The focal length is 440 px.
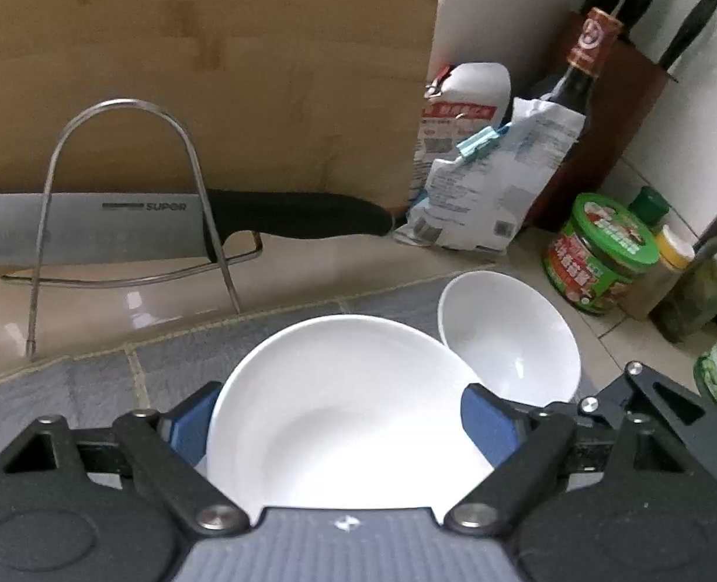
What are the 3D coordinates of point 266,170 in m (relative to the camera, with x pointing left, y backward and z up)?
(0.054, -0.247, 0.070)

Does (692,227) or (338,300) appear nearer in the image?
(338,300)

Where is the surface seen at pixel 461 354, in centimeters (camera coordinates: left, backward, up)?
(-7.3, -30.3, -4.5)

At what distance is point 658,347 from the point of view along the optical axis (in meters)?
0.399

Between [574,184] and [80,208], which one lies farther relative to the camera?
[574,184]

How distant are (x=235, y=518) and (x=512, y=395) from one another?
0.272m

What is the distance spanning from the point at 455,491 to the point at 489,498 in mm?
99

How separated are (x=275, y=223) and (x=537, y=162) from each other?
22.4 cm

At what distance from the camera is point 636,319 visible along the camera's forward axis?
1.359ft

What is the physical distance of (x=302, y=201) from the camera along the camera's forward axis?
25.3 centimetres

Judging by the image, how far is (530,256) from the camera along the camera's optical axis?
0.422 meters

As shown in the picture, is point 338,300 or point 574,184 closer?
point 338,300

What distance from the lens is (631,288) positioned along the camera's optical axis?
39.7 centimetres

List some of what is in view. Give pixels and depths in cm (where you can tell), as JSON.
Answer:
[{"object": "wire rack", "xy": [118, 209]}, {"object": "bamboo cutting board", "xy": [147, 39], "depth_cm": 17.1}, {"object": "steel santoku knife", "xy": [59, 229], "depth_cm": 18.8}, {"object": "shallow white ceramic plate", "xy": [346, 413], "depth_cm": 17.1}, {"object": "crowded green-lidded jar", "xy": [606, 255], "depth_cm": 34.5}, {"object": "grey checked dish mat", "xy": [30, 401], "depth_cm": 19.5}]

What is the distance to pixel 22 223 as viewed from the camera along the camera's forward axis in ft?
0.567

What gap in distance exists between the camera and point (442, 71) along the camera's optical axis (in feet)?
1.152

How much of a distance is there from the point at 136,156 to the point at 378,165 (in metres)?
0.159

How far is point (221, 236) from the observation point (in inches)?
9.42
